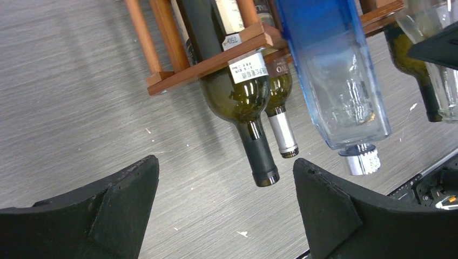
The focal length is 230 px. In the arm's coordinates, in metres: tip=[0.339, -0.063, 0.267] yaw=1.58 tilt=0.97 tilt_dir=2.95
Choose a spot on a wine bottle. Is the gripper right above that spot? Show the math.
Wine bottle: at (412, 67)
Where the gripper would land: (183, 151)
Gap right in the image ≈ 0.319 m
Gap up in the image ≈ 0.127 m
Image right, in the arm's axes = (cos(yaw), sin(yaw)) = (cos(1.58), sin(1.58)) = (-0.009, 1.000)
Image up, in the arm's axes = (-sin(yaw), cos(yaw)) = (-1.000, -0.009)
Move = gap right × image right + gap up × image up = 0.319 × (-0.009, 1.000) + 0.127 × (-1.000, -0.009) = (-0.130, 0.318) m
Goal = tip + move = (0.339, -0.063) + (-0.130, 0.318) = (0.209, 0.255) m
Length of the move = √((-0.130)² + 0.318²) = 0.344 m
Lined up (within 0.02 m)? 0.344 ≥ 0.02, so no
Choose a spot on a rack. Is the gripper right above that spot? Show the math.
Rack: at (260, 35)
Where the gripper would land: (183, 151)
Gap right in the image ≈ 0.031 m
Gap up in the image ≈ 0.092 m
Image right, in the arm's axes = (cos(yaw), sin(yaw)) = (cos(1.58), sin(1.58)) = (-0.009, 1.000)
Image up, in the arm's axes = (-sin(yaw), cos(yaw)) = (-1.000, -0.009)
Move = gap right × image right + gap up × image up = 0.031 × (-0.009, 1.000) + 0.092 × (-1.000, -0.009) = (-0.092, 0.030) m
Goal = tip + move = (0.339, -0.063) + (-0.092, 0.030) = (0.247, -0.033) m
Length of the move = √((-0.092)² + 0.030²) = 0.097 m
Lined up (within 0.02 m)? 0.097 ≥ 0.02, so no
